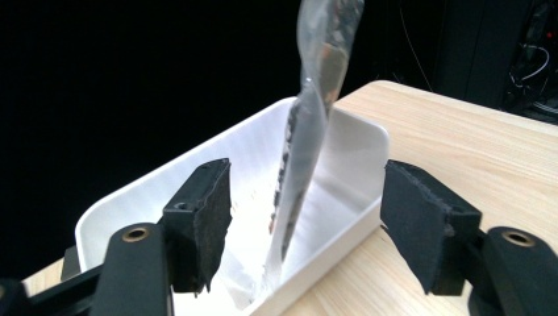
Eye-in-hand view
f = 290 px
Would the tray at pixel column 249, row 150 be more than 810mm from the camera in this shot?
a: No b: Yes

a

what depth is the packet at pixel column 309, row 124 at
a: 126mm b: 182mm

a

Find the difference in distance from the camera, the spot at column 395, row 52 versus the spot at column 145, row 157.
a: 47mm b: 212mm c: 452mm d: 99mm

c

